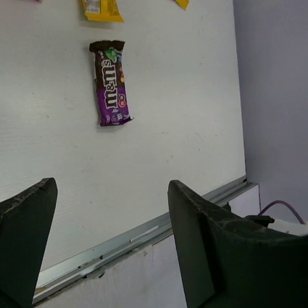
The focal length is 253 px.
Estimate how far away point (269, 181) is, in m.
0.747
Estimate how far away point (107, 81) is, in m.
0.375
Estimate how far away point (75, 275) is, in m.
0.367
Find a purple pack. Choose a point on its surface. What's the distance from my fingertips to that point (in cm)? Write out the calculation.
Where the fingertips would meet: pixel (111, 184), depth ≈ 14.9 cm
Purple pack: pixel (110, 81), depth ≈ 37.8 cm
Forward = object depth − fingertip depth = 37.8 − 14.9 = 22.9 cm
Right of the fingertips ≈ -0.9 cm
Down from the fingertips ≈ -12.9 cm
Straight-line distance = √(forward² + right² + down²) = √(22.9² + (-0.9)² + (-12.9)²) = 26.3 cm
